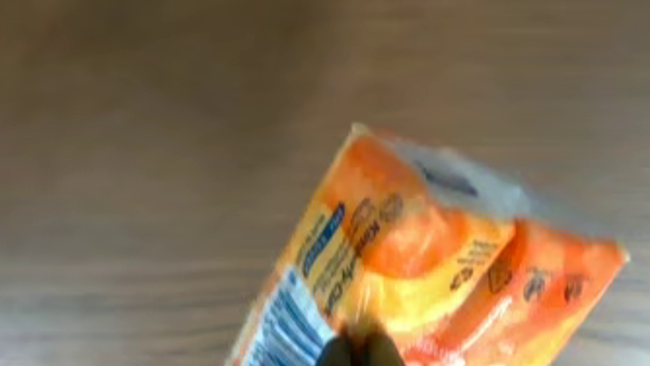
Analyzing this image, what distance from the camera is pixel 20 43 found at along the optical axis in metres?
0.200

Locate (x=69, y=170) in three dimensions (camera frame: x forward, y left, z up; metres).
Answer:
(0.210, 0.082, 0.004)

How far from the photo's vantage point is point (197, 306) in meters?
0.218

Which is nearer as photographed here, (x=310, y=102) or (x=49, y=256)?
(x=310, y=102)

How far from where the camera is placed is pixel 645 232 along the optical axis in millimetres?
199

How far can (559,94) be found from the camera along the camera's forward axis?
19.0 centimetres

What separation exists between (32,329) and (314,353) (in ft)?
0.549

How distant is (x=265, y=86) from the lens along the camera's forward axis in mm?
197

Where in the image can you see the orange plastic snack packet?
(423,261)

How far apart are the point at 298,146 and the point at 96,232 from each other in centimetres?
7.4

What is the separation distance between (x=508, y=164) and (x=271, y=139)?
0.076 meters

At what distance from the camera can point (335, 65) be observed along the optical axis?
0.194 metres

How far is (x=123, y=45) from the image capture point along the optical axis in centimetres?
19.8

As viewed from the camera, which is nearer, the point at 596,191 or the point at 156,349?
the point at 596,191

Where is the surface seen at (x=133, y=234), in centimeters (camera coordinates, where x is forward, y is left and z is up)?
(21.4, 6.3, -1.7)

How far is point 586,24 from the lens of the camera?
18.4 centimetres

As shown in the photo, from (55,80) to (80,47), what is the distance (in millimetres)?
14
